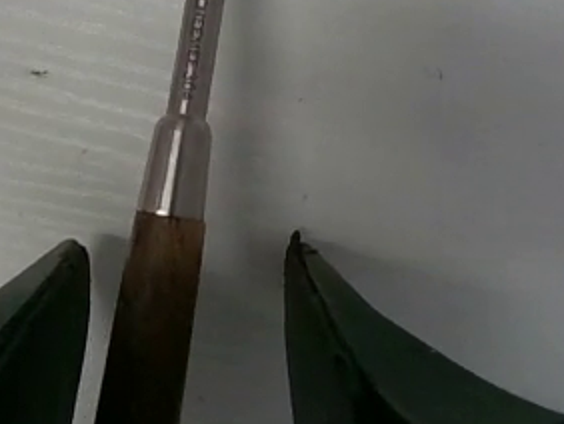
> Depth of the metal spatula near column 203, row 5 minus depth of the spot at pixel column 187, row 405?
around -1.1 inches
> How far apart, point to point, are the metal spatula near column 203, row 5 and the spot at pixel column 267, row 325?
around 2.5 inches
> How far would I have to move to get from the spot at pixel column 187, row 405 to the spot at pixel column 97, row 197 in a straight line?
around 1.9 inches
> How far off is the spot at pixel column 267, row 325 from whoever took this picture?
around 6.2 inches
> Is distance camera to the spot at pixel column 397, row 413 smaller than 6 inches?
yes
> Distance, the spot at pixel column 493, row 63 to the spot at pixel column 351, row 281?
around 1.9 inches
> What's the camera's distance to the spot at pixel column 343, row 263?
around 6.0 inches
